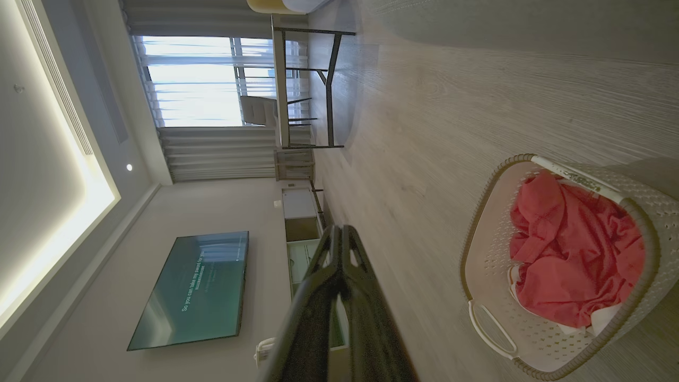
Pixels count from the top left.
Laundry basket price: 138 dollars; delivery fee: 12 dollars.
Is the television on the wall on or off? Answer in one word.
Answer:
On
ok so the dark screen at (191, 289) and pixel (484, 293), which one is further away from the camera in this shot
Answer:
In terms of distance to the camera, between the dark screen at (191, 289) and pixel (484, 293) the larger belongs to the dark screen at (191, 289).
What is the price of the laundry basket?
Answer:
The laundry basket costs 138 dollars.
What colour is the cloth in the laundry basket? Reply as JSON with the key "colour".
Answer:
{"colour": "pinkish red"}
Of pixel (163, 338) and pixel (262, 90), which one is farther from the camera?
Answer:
Of pixel (262, 90) and pixel (163, 338), the camera is farther from pixel (262, 90).
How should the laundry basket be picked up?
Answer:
Lift it by its handles, keeping it level.
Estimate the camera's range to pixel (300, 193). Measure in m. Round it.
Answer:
Along the camera's viewing axis, pixel (300, 193) is 3.0 metres out.
